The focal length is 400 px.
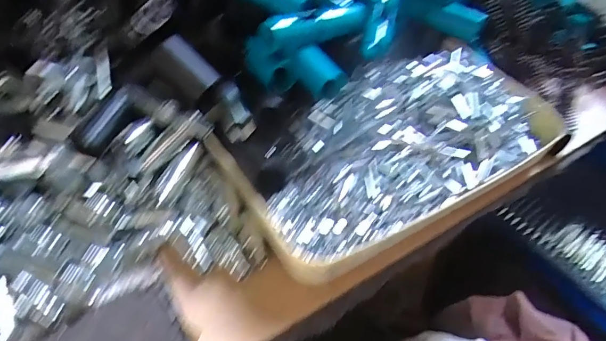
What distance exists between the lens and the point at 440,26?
0.477 metres

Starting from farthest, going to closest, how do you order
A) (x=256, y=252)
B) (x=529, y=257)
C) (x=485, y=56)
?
(x=529, y=257)
(x=485, y=56)
(x=256, y=252)

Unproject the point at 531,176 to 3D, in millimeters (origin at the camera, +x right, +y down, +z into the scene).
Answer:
(246, 7, 437)

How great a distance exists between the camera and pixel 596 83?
529 mm

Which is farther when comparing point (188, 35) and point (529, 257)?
point (529, 257)

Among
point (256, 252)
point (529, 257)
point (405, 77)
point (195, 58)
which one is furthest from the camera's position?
point (529, 257)

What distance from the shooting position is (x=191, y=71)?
39.5 centimetres

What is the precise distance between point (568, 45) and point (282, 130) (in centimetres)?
42.0

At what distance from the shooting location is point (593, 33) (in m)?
0.543

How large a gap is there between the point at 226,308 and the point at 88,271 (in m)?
0.126

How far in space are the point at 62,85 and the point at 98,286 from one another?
0.205 metres

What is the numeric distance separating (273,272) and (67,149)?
0.795 feet

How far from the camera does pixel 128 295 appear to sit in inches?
13.71

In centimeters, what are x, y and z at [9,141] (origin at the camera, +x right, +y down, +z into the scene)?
(-29.0, -2.9, 40.0)

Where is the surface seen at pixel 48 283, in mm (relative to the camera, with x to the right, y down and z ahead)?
(-212, 94, 337)

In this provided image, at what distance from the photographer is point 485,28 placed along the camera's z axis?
0.482 meters

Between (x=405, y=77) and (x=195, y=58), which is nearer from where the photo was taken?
(x=195, y=58)

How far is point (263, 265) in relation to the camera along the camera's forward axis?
1.145 feet

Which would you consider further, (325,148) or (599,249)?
(599,249)

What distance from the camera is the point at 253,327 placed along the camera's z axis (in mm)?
320

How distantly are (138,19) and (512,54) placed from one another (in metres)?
0.439

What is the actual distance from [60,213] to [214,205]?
0.144 meters

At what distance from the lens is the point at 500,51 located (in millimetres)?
500
